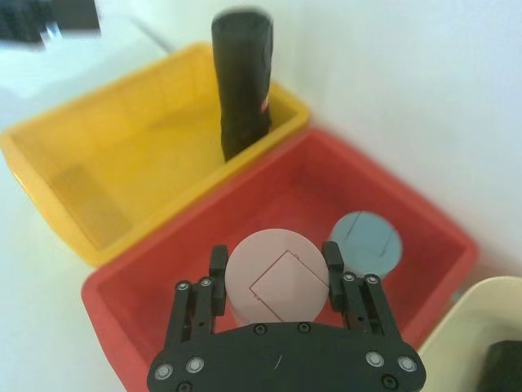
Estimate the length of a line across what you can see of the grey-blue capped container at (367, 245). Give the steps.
True size ≈ 4.9 cm
Edges: (340, 219), (392, 270)
Size in pixels = √((392 - 340)² + (270 - 219)²) = 73 px
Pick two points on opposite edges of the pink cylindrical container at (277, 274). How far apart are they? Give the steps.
True size ≈ 5.0 cm
Edges: (225, 279), (328, 272)
Size in pixels = √((328 - 225)² + (279 - 272)²) = 103 px
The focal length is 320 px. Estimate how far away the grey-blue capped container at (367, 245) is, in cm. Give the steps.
Distance = focal length · true size / size in pixels = 320 · 4.9 / 73 = 21.5 cm
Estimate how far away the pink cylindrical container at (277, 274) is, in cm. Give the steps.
Distance = focal length · true size / size in pixels = 320 · 5.0 / 103 = 15.5 cm
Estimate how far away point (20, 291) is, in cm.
28.2
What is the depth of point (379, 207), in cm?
28.8
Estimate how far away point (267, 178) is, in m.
0.30
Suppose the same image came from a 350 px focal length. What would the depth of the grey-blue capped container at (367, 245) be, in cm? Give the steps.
Distance = focal length · true size / size in pixels = 350 · 4.9 / 73 = 23.5 cm
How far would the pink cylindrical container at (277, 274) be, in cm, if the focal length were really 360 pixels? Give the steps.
Distance = focal length · true size / size in pixels = 360 · 5.0 / 103 = 17.5 cm
